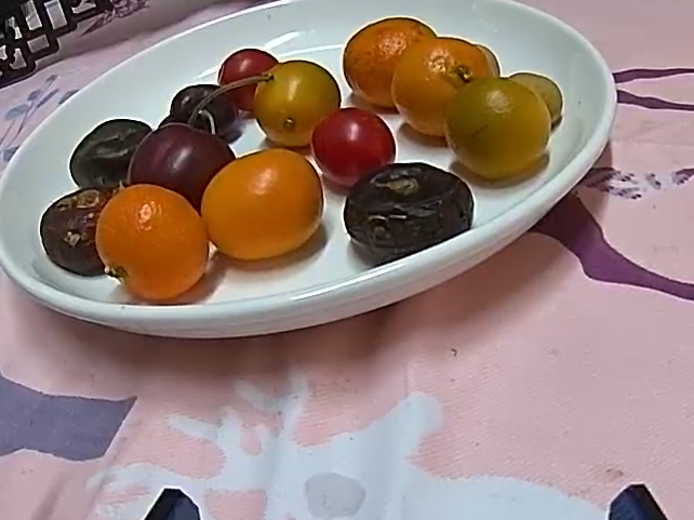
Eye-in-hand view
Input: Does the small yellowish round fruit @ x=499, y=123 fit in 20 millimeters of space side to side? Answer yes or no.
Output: No
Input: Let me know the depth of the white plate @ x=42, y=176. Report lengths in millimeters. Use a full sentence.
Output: Seen from the camera, the white plate @ x=42, y=176 lies at a depth of 260 millimeters.
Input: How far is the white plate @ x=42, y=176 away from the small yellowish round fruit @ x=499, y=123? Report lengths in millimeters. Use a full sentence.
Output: The direct distance between the white plate @ x=42, y=176 and the small yellowish round fruit @ x=499, y=123 works out to 200 millimeters.
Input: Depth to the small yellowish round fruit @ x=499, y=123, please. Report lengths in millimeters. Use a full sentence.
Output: The estimated depth of the small yellowish round fruit @ x=499, y=123 from the camera is 218 millimeters.
